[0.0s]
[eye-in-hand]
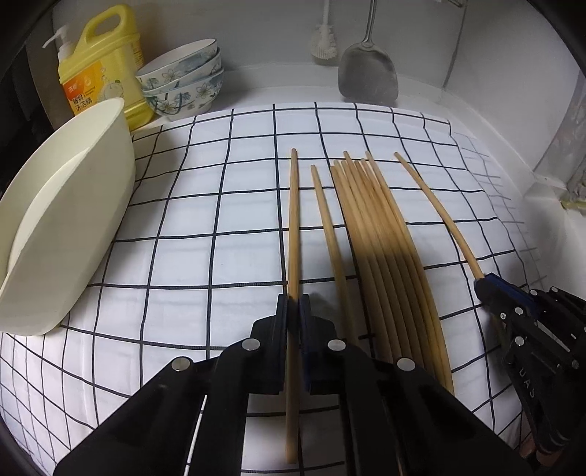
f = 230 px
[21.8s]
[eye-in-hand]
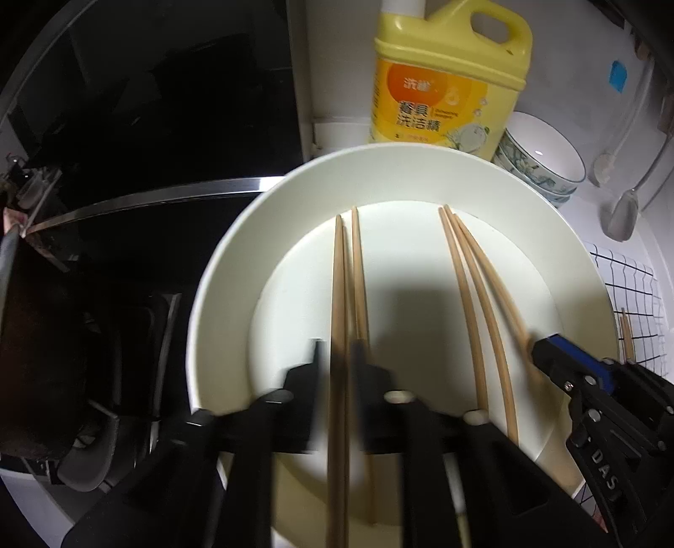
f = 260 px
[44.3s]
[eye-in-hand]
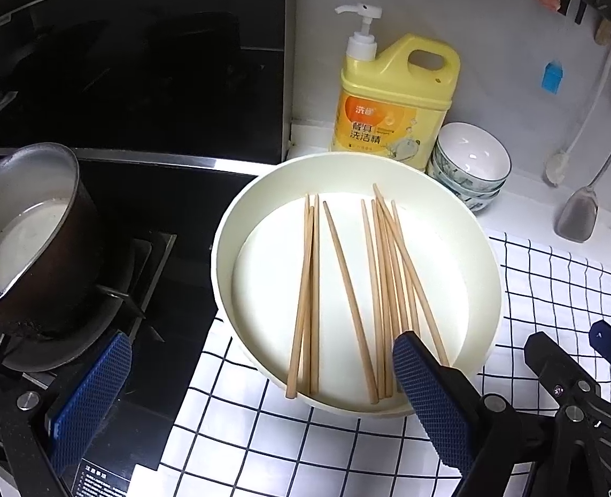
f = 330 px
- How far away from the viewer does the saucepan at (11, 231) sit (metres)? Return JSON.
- {"value_m": 0.276}
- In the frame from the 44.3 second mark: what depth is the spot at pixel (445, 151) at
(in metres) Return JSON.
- {"value_m": 0.389}
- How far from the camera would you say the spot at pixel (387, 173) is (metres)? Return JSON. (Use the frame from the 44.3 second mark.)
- {"value_m": 0.389}
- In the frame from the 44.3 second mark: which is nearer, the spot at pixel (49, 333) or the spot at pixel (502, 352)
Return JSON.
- {"value": "spot at pixel (49, 333)"}
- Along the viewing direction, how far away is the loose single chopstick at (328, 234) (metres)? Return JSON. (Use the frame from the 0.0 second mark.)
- {"value_m": 0.153}
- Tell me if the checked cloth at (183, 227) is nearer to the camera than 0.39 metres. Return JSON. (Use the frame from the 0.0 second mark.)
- {"value": true}
